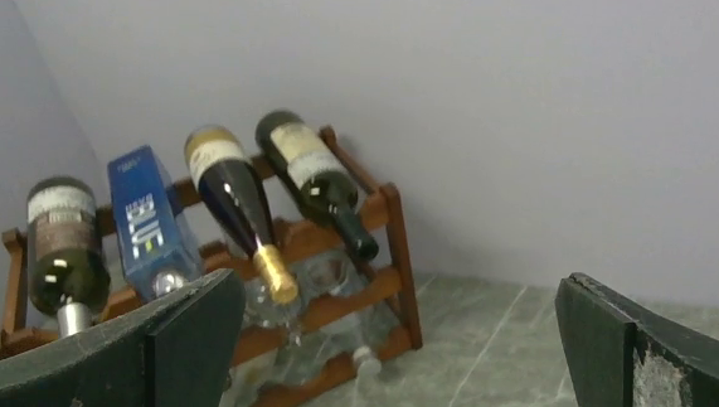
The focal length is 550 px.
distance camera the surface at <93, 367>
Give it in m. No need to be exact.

About 0.09 m from the camera.

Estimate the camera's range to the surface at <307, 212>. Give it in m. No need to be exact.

It's roughly 0.64 m from the lens.

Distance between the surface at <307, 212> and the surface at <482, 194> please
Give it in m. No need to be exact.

Roughly 0.29 m.

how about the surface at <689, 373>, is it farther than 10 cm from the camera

No

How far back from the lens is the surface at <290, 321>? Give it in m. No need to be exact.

Estimated at 0.66 m.

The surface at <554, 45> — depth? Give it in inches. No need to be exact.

Somewhere near 25 in.

